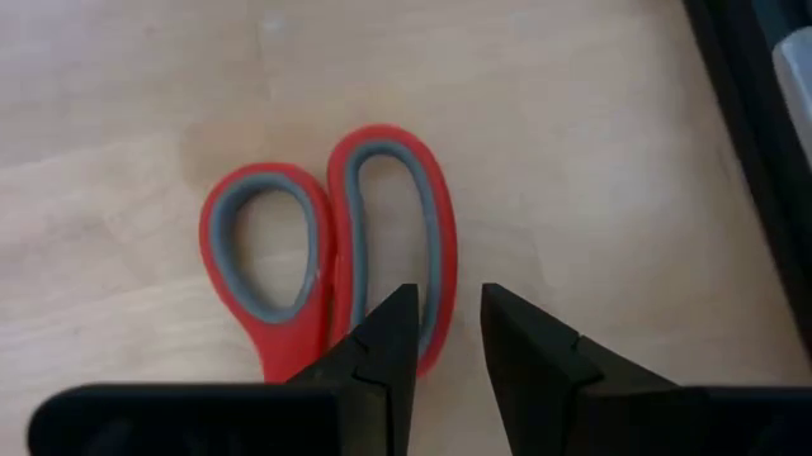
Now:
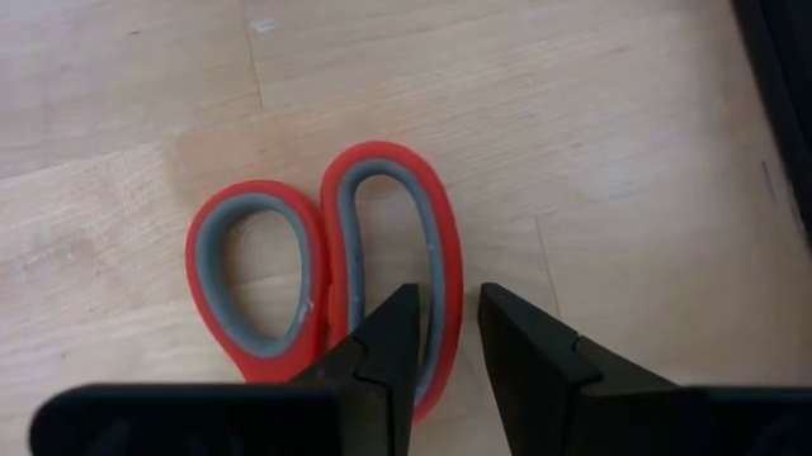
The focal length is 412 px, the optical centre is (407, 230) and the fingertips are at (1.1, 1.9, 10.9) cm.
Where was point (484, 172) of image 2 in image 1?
[475, 155]
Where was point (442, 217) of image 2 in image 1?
[439, 194]
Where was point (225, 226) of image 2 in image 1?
[236, 204]
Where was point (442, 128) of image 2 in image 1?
[436, 117]
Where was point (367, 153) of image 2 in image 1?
[370, 134]
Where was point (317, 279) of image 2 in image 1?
[324, 251]
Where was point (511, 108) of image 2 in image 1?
[498, 100]
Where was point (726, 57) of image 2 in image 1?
[680, 57]
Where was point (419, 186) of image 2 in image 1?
[418, 165]
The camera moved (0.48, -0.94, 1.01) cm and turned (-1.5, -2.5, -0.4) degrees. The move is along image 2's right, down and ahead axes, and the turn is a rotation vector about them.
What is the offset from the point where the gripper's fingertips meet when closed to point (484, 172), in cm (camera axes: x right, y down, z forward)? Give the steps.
In image 1: (475, 155)
Lens distortion: small
Corrected for the turn = (475, 155) rotated by (1.5, 2.5, 0.4) degrees = (495, 144)
Parallax in y = 144 - 172 = -28 px
Pixels from centre = 144 - 230 = -86 px
Depth = (focal length * move down - pixels from centre * move ahead) / parallax = (412 * (-0.94) - (-86) * 1.01) / (-28) = (-387.28 - (-86.86)) / (-28) = -300.42 / (-28) = 10.7 cm
Right of the camera = (x - centre x) * depth / focal length = (484 - 407) * 10.7 / 412 = 2.0 cm
Down from the camera = (y - centre y) * depth / focal length = (172 - 230) * 10.7 / 412 = -1.5 cm
Offset = (right, down, depth) - fingertips = (2.0, -1.5, 10.7) - (1.1, 1.9, 10.9) = (0.9, -3.4, -0.2) cm
Would the fingertips close on that exact spot? no
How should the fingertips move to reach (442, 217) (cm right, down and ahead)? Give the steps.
In image 1: (439, 194)
Lens distortion: small
Corrected for the turn = (439, 194) rotated by (1.5, 2.5, 0.4) degrees = (458, 183)
Parallax in y = 183 - 217 = -34 px
Pixels from centre = 183 - 230 = -47 px
Depth = (focal length * move down - pixels from centre * move ahead) / parallax = (412 * (-0.94) - (-47) * 1.01) / (-34) = (-387.28 - (-47.47)) / (-34) = -339.81 / (-34) = 10.0 cm
Right of the camera = (x - centre x) * depth / focal length = (442 - 407) * 10.0 / 412 = 0.8 cm
Down from the camera = (y - centre y) * depth / focal length = (217 - 230) * 10.0 / 412 = -0.3 cm
Offset = (right, down, depth) - fingertips = (0.8, -0.3, 10.0) - (1.1, 1.9, 10.9) = (-0.3, -2.2, -0.9) cm
Would the fingertips close on that exact spot? no
